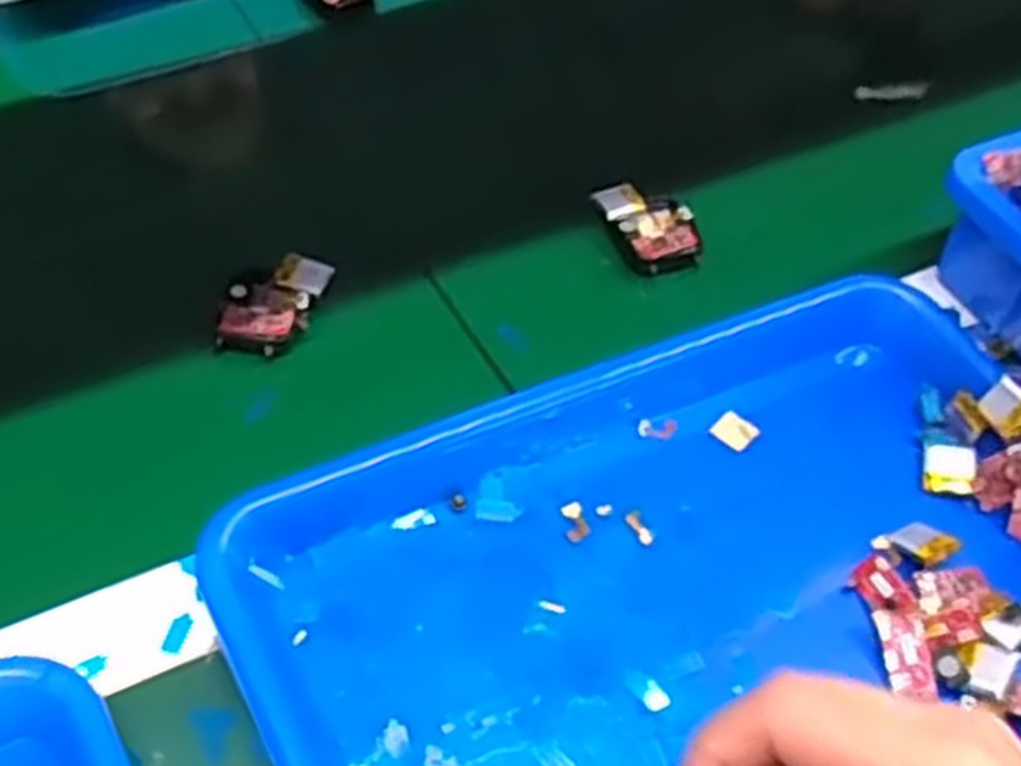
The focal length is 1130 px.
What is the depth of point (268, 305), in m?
0.492
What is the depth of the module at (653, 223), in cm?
54.4
